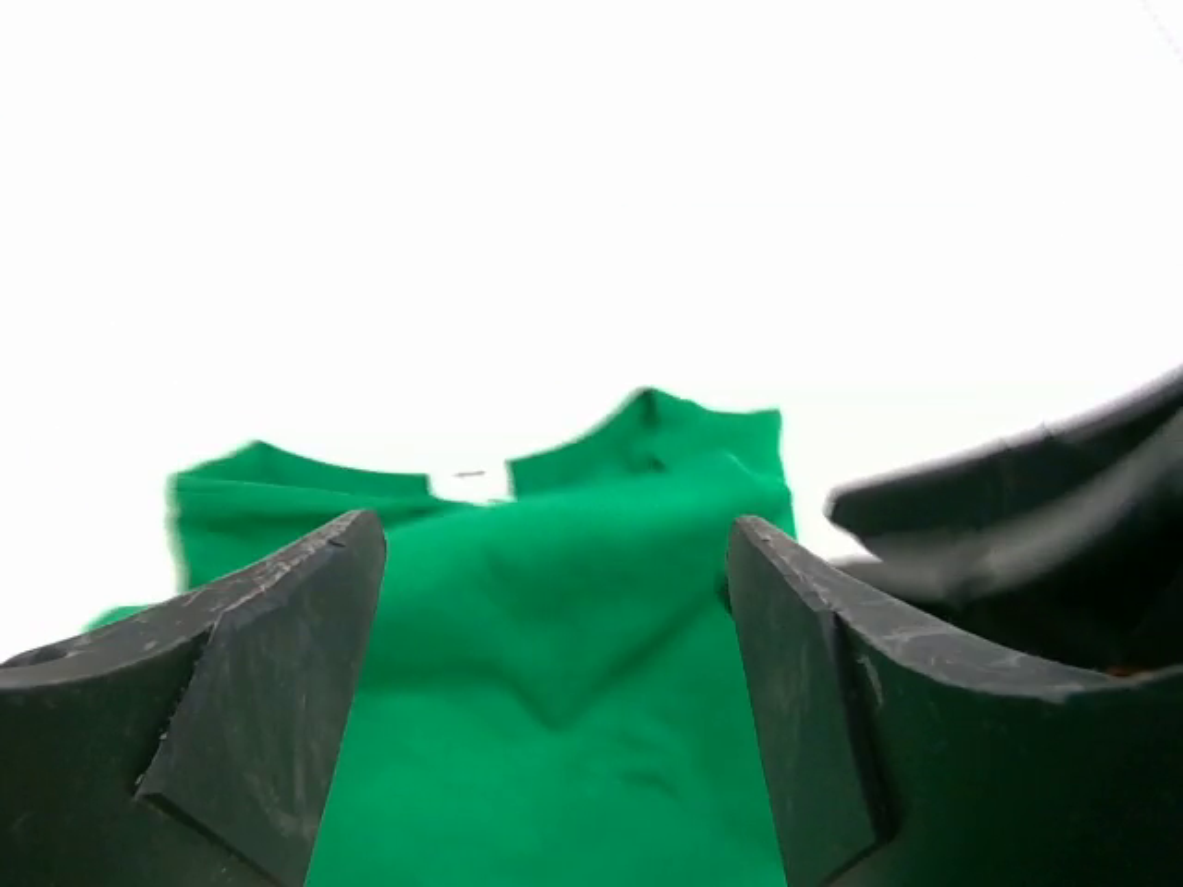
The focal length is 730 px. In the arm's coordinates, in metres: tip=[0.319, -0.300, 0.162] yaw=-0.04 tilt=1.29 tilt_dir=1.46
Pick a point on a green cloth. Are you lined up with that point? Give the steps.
Green cloth: at (551, 734)
Spot straight below the gripper: (483, 619)
Gap right in the picture ≈ 0.027 m
Gap up in the picture ≈ -0.036 m
Picture right, in the arm's axes = (cos(yaw), sin(yaw)) = (cos(-0.04), sin(-0.04)) = (0.999, -0.040)
Picture up, in the arm's axes = (-sin(yaw), cos(yaw)) = (0.040, 0.999)
Move = gap right · picture right + gap up · picture up = 0.027 · (0.999, -0.040) + (-0.036) · (0.040, 0.999) = (0.026, -0.037) m
Goal = tip + move = (0.319, -0.300) + (0.026, -0.037) = (0.345, -0.337) m
Distance to move = √(0.026² + (-0.037)²) = 0.045 m
Lined up (within 0.02 m)? 0.045 ≥ 0.02, so no
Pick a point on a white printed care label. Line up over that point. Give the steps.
White printed care label: at (487, 485)
Spot straight below the gripper: (483, 619)
Gap right in the picture ≈ 0.003 m
Gap up in the picture ≈ 0.062 m
Picture right, in the arm's axes = (cos(yaw), sin(yaw)) = (cos(-0.04), sin(-0.04)) = (0.999, -0.040)
Picture up, in the arm's axes = (-sin(yaw), cos(yaw)) = (0.040, 0.999)
Move = gap right · picture right + gap up · picture up = 0.003 · (0.999, -0.040) + 0.062 · (0.040, 0.999) = (0.005, 0.062) m
Goal = tip + move = (0.319, -0.300) + (0.005, 0.062) = (0.324, -0.238) m
Distance to move = √(0.005² + 0.062²) = 0.062 m
Lined up already (within 0.02 m)? 0.062 ≥ 0.02, so no
